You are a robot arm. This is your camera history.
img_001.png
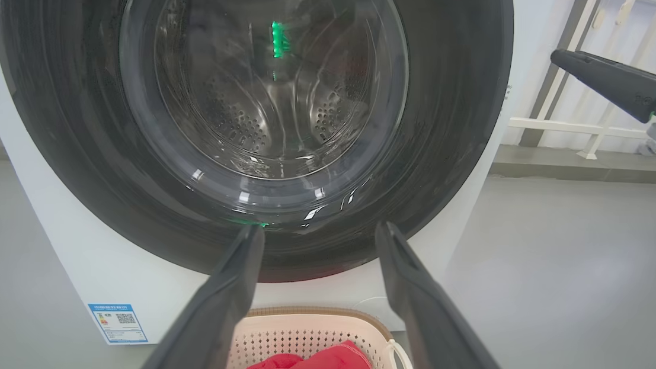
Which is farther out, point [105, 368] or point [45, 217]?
Point [105, 368].
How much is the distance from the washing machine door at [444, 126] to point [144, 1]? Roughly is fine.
Approximately 312 mm.
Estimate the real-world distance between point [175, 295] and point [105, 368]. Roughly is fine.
Approximately 204 mm.
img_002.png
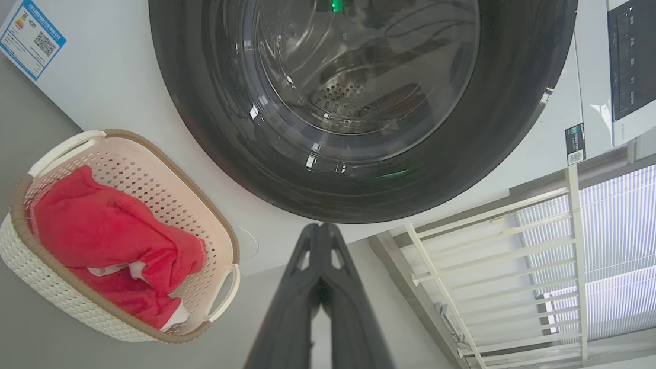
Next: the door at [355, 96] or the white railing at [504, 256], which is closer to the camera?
The door.
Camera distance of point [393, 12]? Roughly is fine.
Approximately 357 mm.
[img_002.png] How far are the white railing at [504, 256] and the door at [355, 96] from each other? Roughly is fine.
Approximately 1686 mm.
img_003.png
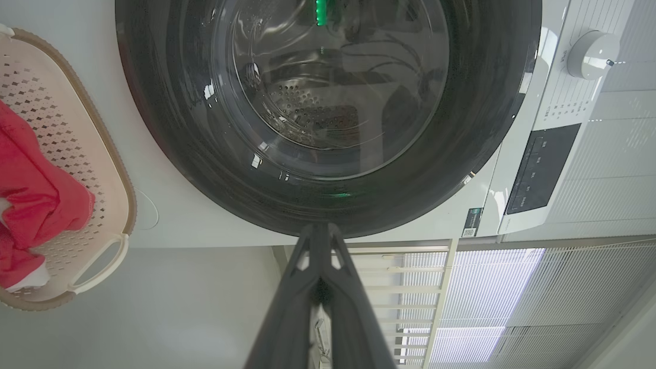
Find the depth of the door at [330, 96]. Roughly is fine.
Approximately 415 mm.
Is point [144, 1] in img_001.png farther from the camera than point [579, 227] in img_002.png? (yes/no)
No.
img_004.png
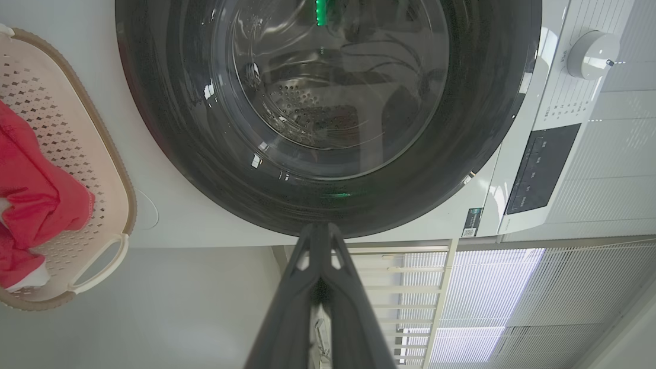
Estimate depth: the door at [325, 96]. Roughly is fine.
Approximately 416 mm.
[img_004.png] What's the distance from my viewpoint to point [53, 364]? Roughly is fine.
Approximately 402 mm.
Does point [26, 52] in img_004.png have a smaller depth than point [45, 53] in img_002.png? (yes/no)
Yes.
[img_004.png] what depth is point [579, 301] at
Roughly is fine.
Approximately 1923 mm.
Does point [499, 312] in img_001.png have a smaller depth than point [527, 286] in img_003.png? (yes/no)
Yes.
